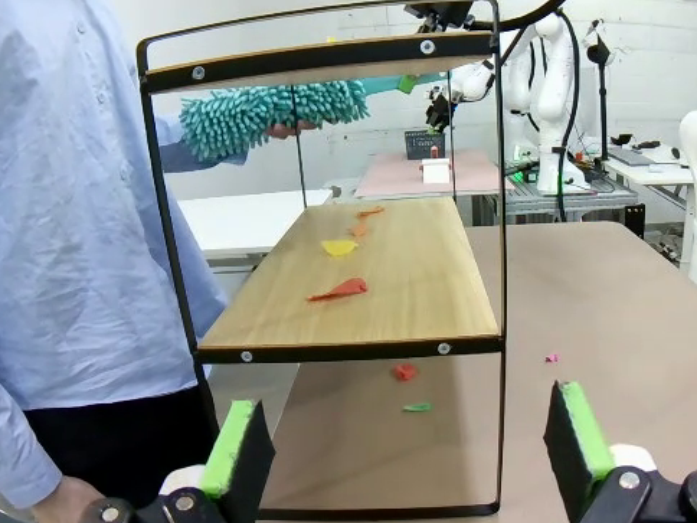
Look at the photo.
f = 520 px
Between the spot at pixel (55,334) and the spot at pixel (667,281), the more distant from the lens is the spot at pixel (667,281).
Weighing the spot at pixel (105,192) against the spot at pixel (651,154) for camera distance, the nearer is the spot at pixel (105,192).
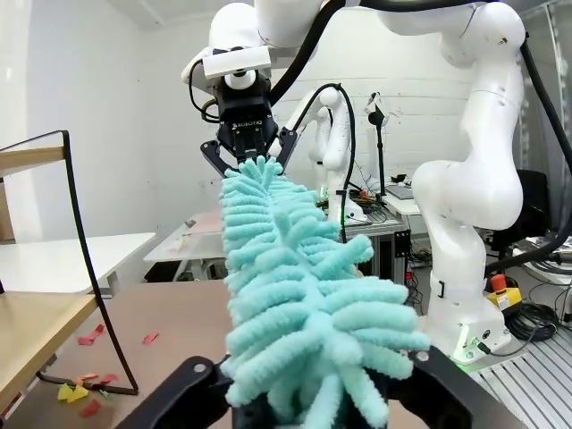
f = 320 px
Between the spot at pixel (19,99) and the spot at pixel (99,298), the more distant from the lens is the spot at pixel (19,99).
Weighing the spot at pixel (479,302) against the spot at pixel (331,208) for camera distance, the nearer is the spot at pixel (479,302).
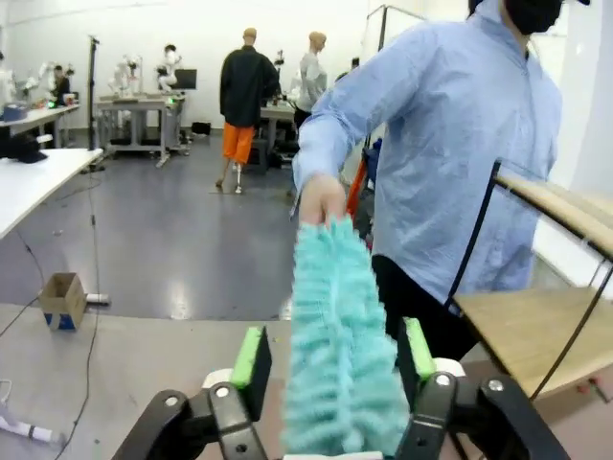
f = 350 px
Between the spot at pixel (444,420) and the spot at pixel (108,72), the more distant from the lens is the spot at pixel (108,72).
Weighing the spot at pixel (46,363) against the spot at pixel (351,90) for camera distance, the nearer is the spot at pixel (351,90).
